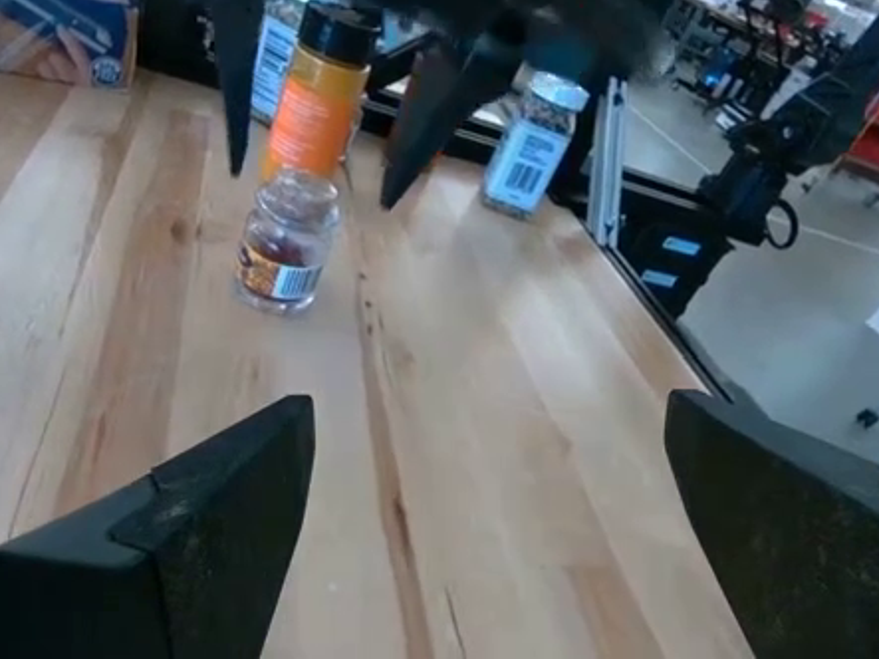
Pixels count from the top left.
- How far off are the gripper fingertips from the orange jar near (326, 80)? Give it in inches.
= 12.2
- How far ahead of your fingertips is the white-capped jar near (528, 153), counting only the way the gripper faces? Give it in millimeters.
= 400
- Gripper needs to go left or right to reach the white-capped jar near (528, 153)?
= right
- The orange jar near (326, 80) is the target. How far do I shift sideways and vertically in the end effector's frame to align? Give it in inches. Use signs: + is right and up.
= [-2.7, 2.1]
